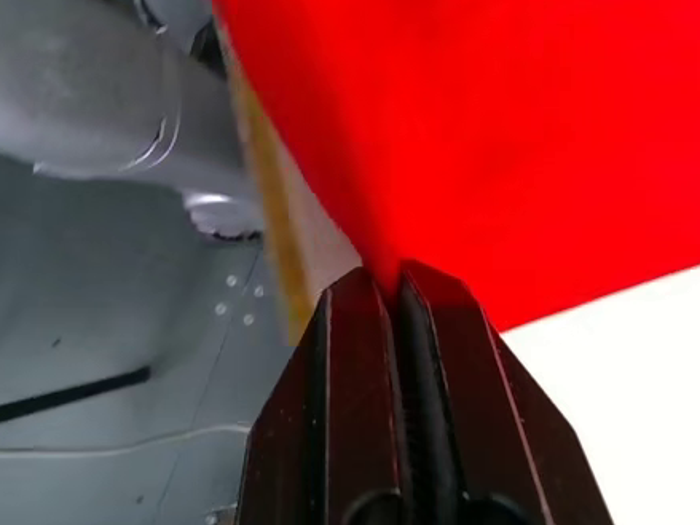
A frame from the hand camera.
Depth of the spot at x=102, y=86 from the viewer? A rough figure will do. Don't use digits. Thirty-four centimetres.
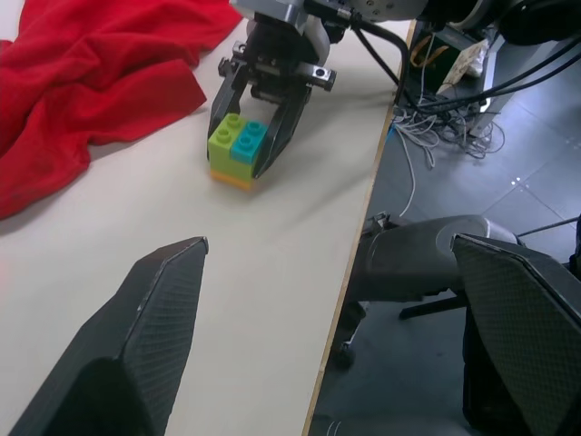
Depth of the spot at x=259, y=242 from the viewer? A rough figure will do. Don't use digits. Twenty-five centimetres.
